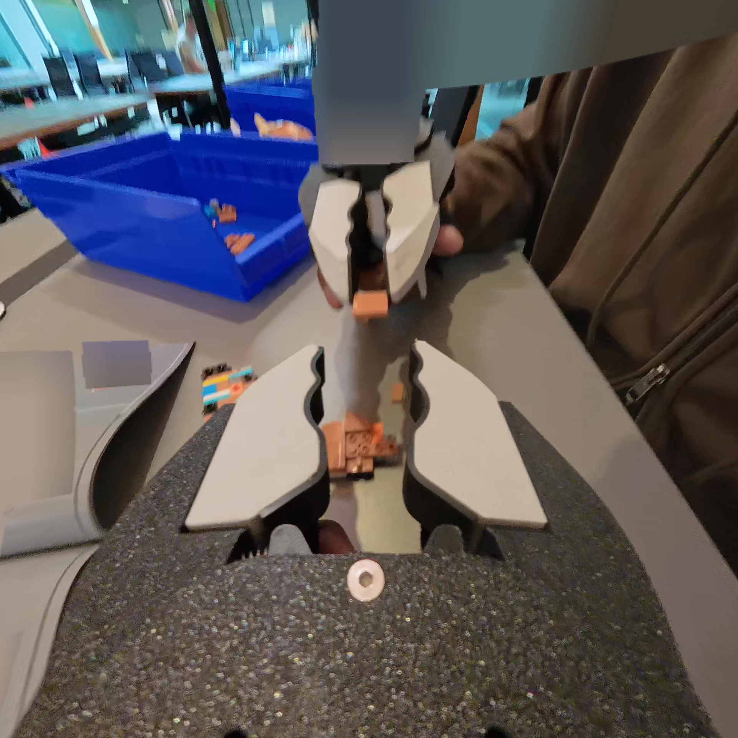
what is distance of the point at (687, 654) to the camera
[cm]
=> 13.2 cm
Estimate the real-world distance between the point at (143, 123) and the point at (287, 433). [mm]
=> 3485 mm
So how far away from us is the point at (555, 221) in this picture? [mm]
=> 312 mm
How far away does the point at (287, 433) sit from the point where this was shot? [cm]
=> 8.2 cm
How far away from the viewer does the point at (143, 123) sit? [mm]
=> 2411 mm
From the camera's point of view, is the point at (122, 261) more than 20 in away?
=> nope
